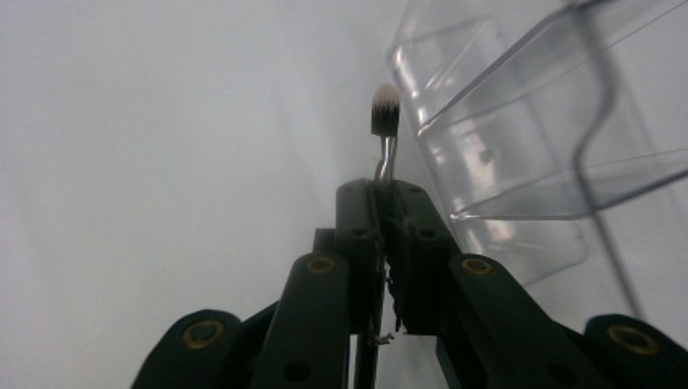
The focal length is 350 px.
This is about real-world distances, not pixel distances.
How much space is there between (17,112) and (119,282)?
0.081 meters

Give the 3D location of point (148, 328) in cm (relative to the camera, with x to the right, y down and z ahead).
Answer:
(-7.9, 5.5, 14.2)

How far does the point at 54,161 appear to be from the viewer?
143mm

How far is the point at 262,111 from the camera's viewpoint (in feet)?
0.490

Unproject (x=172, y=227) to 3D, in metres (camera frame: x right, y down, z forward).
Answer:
(-0.070, 0.014, 0.145)

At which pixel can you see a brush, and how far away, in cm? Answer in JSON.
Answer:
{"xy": [385, 122], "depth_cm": 10.2}

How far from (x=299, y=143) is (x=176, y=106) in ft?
0.176

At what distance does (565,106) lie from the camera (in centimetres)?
15.9

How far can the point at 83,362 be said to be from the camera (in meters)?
0.140

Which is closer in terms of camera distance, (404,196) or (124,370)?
(404,196)

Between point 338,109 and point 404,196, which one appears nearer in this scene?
point 404,196

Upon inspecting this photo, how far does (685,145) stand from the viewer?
0.162 m

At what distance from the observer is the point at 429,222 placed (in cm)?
8.3

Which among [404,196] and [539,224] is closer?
[404,196]

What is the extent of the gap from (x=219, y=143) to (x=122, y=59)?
2.12 inches

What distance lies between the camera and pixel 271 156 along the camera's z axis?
0.149 meters

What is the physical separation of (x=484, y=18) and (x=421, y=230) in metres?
0.126

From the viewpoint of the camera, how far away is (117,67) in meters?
0.146
